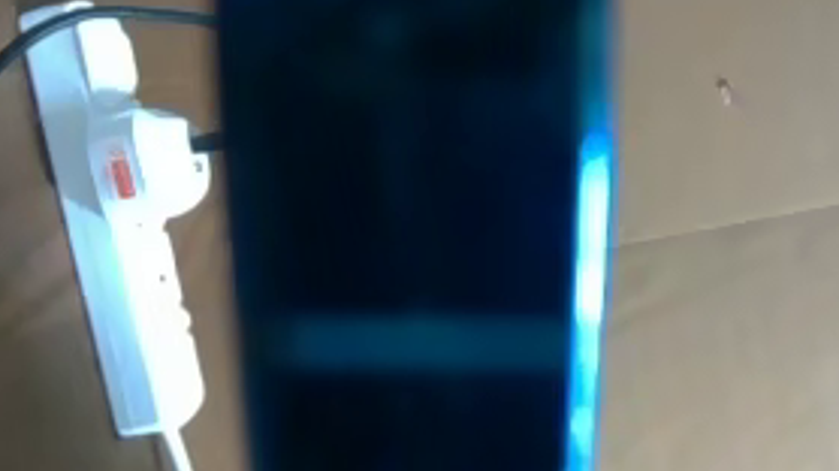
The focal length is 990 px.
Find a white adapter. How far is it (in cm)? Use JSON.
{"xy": [131, 170], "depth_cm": 43.6}
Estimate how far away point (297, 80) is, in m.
0.045
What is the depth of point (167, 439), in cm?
49.9
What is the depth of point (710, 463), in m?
0.880
